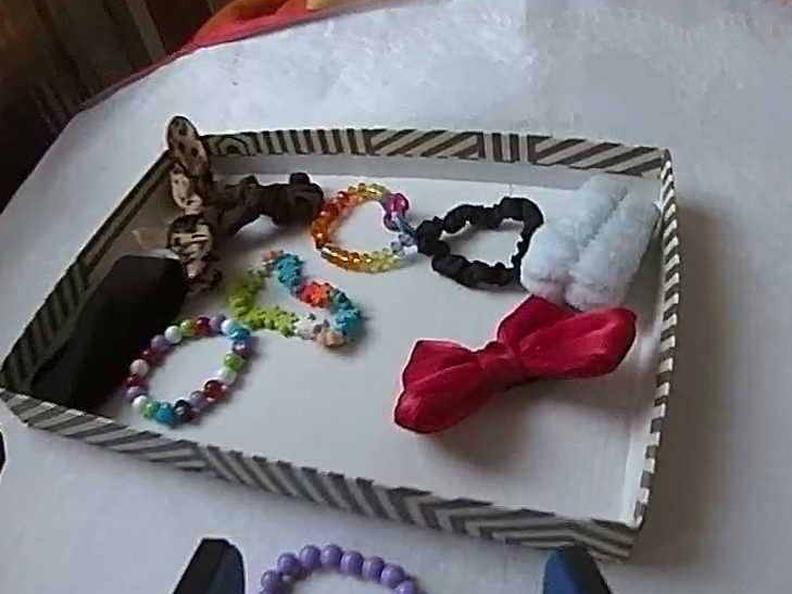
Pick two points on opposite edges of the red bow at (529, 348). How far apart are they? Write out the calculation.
True size: about 10.4 cm
Endpoints: (401, 393), (633, 313)
Size in the image = sqrt((633 - 401)^2 + (393 - 313)^2) = 245 px
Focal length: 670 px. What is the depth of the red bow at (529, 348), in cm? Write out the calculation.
Depth = focal length * true size / size in the image = 670 * 10.4 / 245 = 28.4 cm
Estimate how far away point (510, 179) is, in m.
0.38
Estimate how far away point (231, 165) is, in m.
0.44
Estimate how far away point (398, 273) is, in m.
0.36
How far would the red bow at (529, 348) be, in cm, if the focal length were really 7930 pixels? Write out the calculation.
Depth = focal length * true size / size in the image = 7930 * 10.4 / 245 = 336.6 cm
